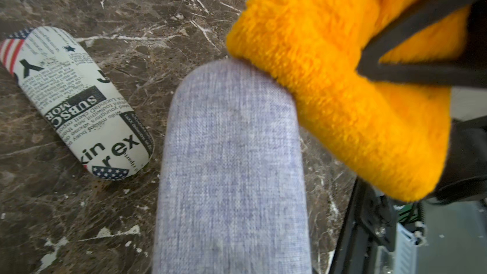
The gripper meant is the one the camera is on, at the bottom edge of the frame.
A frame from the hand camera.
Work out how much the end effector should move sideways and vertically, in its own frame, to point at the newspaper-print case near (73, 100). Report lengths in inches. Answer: left 5.1 in, then up 2.2 in
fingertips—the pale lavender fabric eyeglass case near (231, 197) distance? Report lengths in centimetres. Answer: about 4.4 cm
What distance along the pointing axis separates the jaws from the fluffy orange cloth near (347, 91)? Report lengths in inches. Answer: about 1.0 in
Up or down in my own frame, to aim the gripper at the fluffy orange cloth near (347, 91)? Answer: up
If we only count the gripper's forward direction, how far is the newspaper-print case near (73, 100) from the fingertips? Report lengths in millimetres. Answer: about 102 mm
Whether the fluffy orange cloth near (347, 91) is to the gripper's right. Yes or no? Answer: yes
